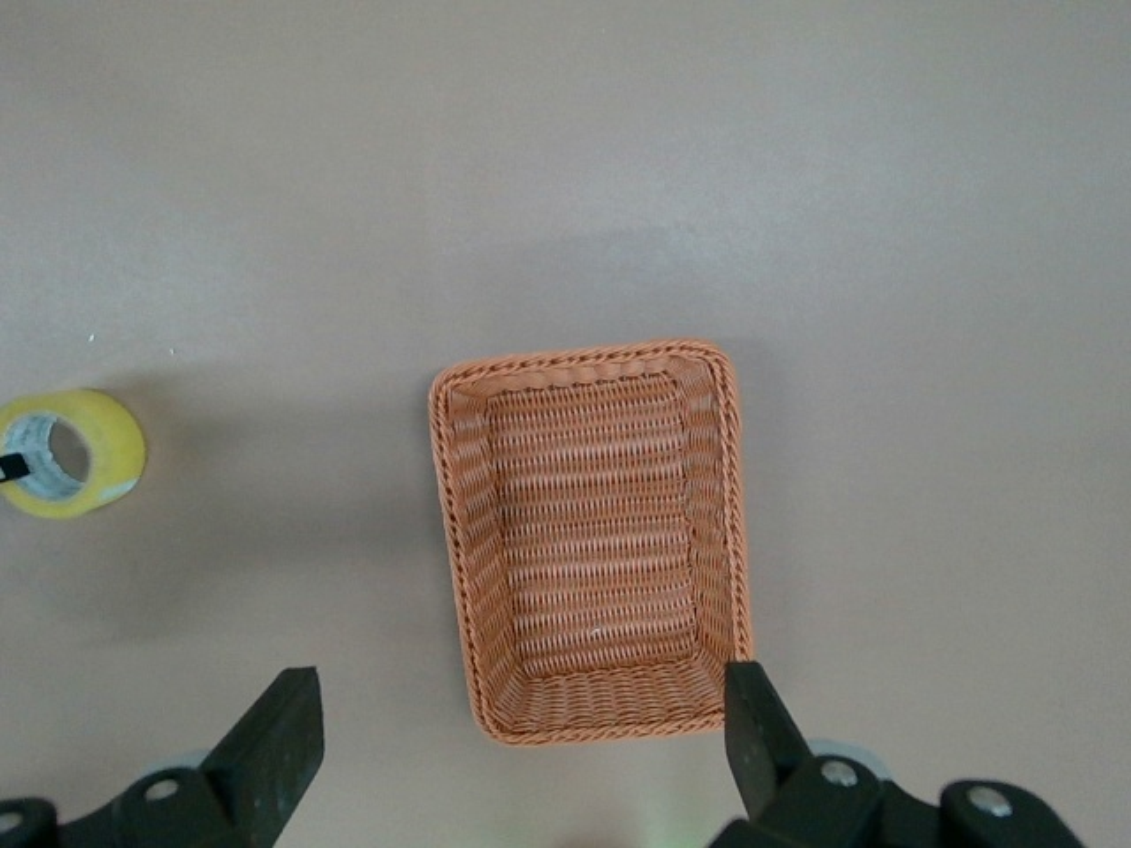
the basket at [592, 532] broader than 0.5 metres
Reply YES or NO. NO
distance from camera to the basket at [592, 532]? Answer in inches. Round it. 24 inches
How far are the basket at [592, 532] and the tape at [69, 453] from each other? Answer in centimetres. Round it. 49 centimetres
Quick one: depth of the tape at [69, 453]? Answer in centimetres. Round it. 63 centimetres
